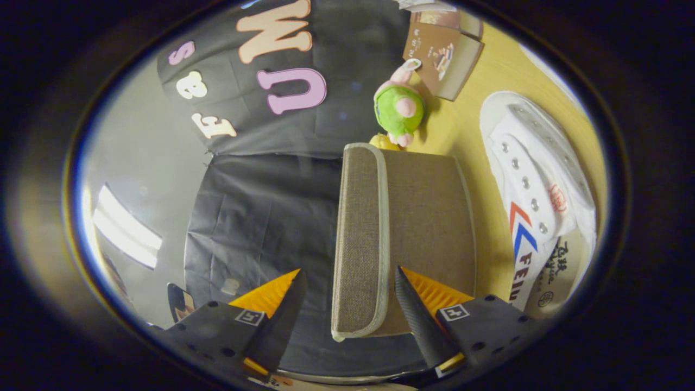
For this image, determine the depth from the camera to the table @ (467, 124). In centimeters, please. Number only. 20.0
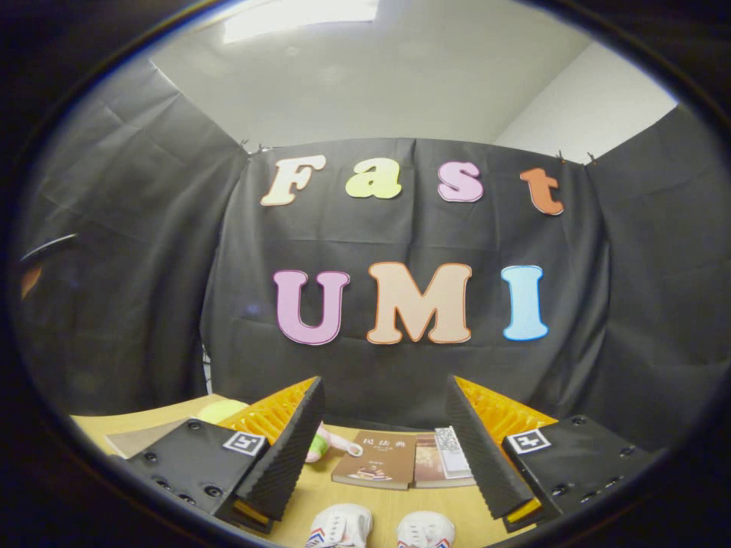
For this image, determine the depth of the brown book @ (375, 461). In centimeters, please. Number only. 42.6
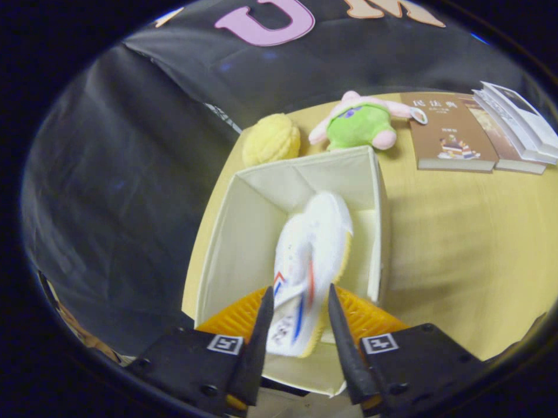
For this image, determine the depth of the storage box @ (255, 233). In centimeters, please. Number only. 30.4
